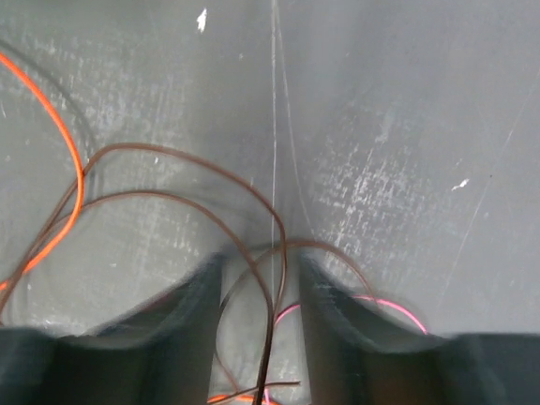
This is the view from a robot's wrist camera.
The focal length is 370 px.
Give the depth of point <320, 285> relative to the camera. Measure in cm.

10.6 centimeters or so.

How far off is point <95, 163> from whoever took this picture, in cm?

Close to 13.9 centimeters.

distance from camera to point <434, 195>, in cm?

The camera is 14.4 centimeters from point <434, 195>.

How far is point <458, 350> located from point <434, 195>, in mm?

Approximately 121 millimeters.

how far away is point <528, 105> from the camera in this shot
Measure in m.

It's 0.135 meters away.

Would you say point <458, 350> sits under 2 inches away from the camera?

Yes

